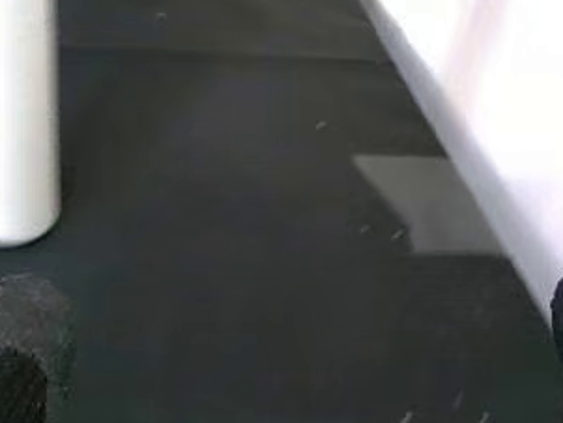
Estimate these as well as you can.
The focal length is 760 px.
Q1. Are the camera and the surface at [0, 390] separated by more than 90 millimetres? Reply YES or NO.
A1. NO

Q2. Which would the camera see as farther away: the surface at [451, 122] or the surface at [32, 300]?
A2. surface at [451, 122]

Q3. Check which of the surface at [470, 283] and the surface at [57, 347] is farther from the camera.
A3. surface at [470, 283]

Q4. How far is the surface at [55, 302] from me, looking through this camera (mm)? Digits only.
A4. 95

